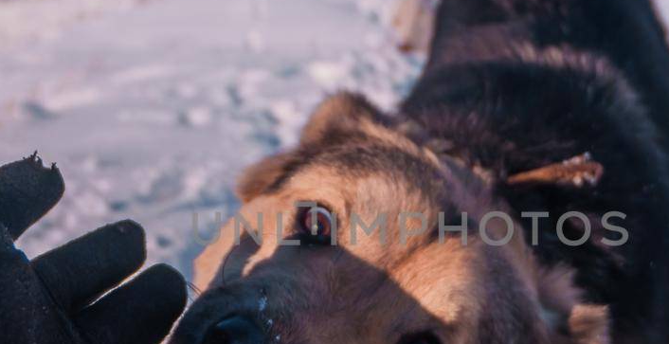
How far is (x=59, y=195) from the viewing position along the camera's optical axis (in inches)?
66.2

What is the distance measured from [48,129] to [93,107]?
480mm

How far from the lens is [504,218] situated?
5.56 ft

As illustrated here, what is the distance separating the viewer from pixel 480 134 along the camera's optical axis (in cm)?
204

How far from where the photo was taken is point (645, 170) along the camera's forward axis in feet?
6.80

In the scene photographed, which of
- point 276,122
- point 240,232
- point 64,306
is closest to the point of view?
point 64,306

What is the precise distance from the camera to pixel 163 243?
114 inches

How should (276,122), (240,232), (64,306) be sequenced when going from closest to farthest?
(64,306), (240,232), (276,122)

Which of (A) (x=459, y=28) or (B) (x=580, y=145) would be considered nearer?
(B) (x=580, y=145)

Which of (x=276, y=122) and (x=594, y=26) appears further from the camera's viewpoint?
(x=276, y=122)

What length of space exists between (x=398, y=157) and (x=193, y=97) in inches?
128

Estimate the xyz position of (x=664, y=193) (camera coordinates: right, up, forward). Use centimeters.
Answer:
(100, -7, 206)

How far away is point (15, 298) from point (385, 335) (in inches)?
27.0

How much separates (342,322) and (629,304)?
2.95 feet

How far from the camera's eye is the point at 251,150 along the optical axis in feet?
12.9

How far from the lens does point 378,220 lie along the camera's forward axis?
61.0 inches

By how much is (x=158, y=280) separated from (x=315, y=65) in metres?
4.13

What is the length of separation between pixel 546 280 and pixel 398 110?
1.04 metres

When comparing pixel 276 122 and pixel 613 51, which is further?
pixel 276 122

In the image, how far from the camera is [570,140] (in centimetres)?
205

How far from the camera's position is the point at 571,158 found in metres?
1.94

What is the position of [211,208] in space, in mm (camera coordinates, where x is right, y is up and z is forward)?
(-540, -170, 3268)

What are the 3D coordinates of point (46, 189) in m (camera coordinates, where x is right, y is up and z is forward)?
(-0.62, -0.04, 1.63)
